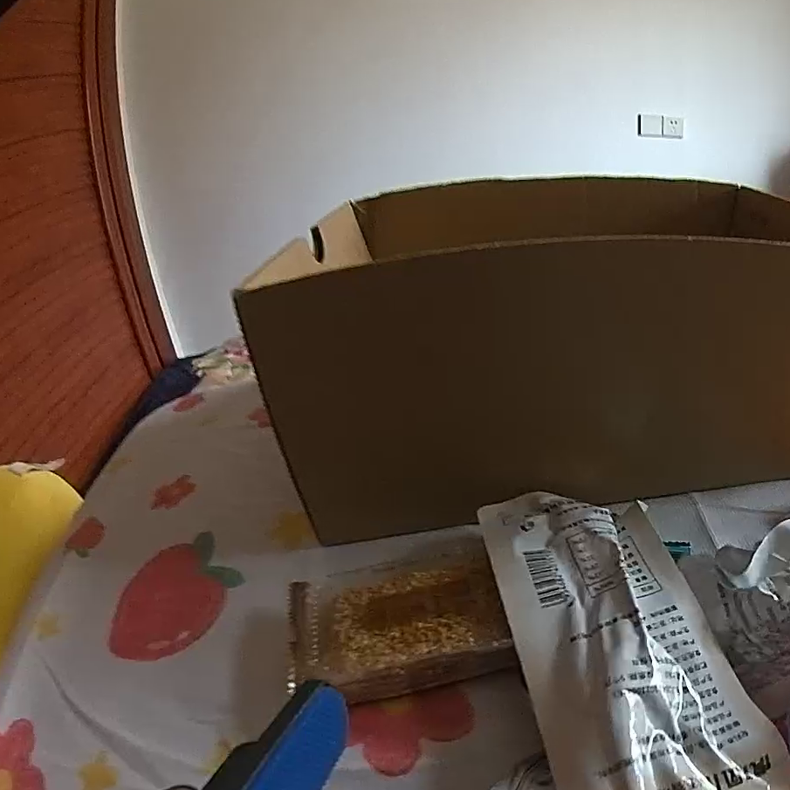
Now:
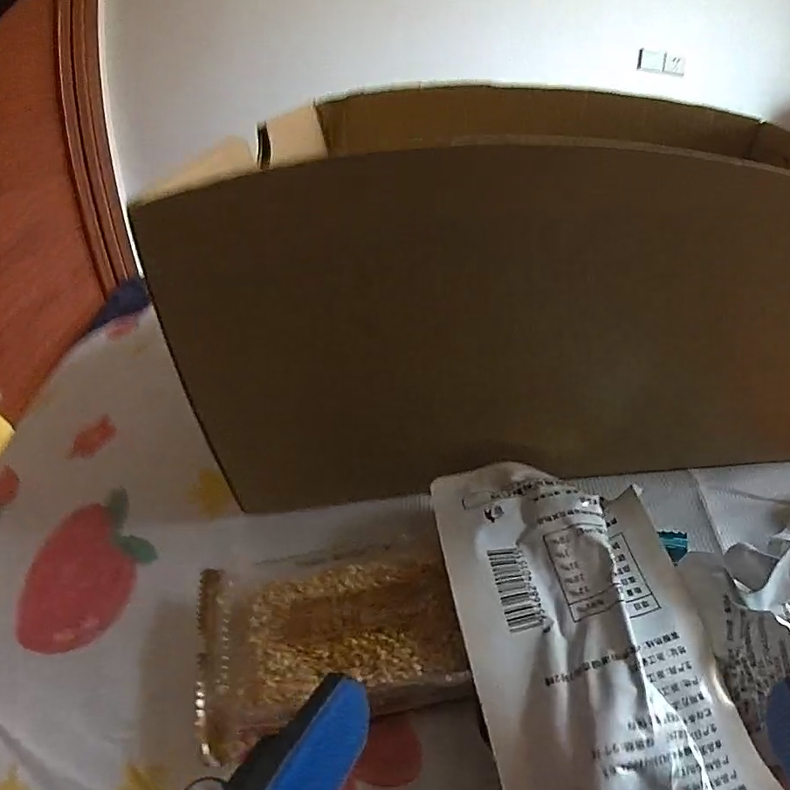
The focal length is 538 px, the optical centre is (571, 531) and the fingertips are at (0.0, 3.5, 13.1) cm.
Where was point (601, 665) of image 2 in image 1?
[612, 623]
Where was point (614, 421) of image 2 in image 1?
[624, 453]
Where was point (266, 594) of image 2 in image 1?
[347, 595]
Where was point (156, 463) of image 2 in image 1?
[238, 510]
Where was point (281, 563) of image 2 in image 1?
[358, 572]
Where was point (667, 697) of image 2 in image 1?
[668, 652]
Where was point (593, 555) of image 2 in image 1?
[604, 549]
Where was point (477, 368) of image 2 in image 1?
[511, 417]
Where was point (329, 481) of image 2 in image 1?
[394, 513]
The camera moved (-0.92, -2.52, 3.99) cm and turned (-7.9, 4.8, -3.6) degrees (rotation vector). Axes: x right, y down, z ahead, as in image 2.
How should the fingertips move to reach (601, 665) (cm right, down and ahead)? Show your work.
In image 1: (612, 623)
Lens distortion: small
Without the rotation = (612, 623) rotated by (7.9, -4.8, 3.6) degrees = (563, 549)
Parallax in y = 549 − 665 = -116 px
Pixels from centre = 549 − 531 = 18 px
Depth = (focal length × move down − pixels from centre × move ahead) / parallax = (538 × (-2.52) − 18 × 3.99) / (-116) = (-1355.76 − 71.82) / (-116) = -1427.58 / (-116) = 12.3 cm
Right of the camera = (x − centre x) × depth / focal length = (601 − 571) × 12.3 / 538 = 0.7 cm
Down from the camera = (y − centre y) × depth / focal length = (665 − 531) × 12.3 / 538 = 3.1 cm
Offset = (right, down, depth) − fingertips = (0.7, 3.1, 12.3) − (0.0, 3.5, 13.1) = (0.7, -0.4, -0.8) cm
Between the fingers? yes
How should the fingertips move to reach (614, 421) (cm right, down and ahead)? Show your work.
In image 1: (624, 453)
Lens distortion: small
Without the rotation = (624, 453) rotated by (7.9, -4.8, 3.6) degrees = (587, 378)
Parallax in y = 378 − 421 = -43 px
Pixels from centre = 378 − 531 = -153 px
Depth = (focal length × move down − pixels from centre × move ahead) / parallax = (538 × (-2.52) − (-153) × 3.99) / (-43) = (-1355.76 − (-610.47)) / (-43) = -745.29 / (-43) = 17.3 cm
Right of the camera = (x − centre x) × depth / focal length = (614 − 571) × 17.3 / 538 = 1.4 cm
Down from the camera = (y − centre y) × depth / focal length = (421 − 531) × 17.3 / 538 = -3.5 cm
Offset = (right, down, depth) − fingertips = (1.4, -3.5, 17.3) − (0.0, 3.5, 13.1) = (1.4, -7.0, 4.2) cm
Between the fingers? no
